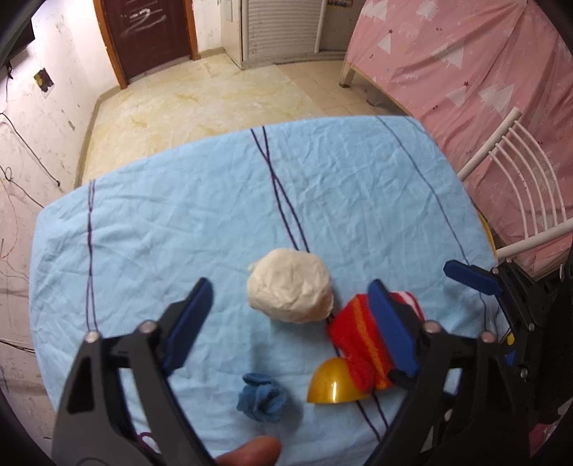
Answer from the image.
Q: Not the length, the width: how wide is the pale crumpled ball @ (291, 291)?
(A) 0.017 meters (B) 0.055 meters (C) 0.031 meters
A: (B) 0.055 meters
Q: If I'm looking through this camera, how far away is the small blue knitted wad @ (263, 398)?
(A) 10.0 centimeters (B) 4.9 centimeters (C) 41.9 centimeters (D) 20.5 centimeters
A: (A) 10.0 centimeters
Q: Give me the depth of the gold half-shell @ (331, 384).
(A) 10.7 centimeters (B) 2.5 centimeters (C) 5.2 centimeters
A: (A) 10.7 centimeters
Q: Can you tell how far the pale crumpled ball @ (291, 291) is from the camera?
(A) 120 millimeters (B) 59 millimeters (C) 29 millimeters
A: (A) 120 millimeters
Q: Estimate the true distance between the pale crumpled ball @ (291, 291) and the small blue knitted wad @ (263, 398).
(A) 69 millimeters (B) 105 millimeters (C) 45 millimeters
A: (A) 69 millimeters
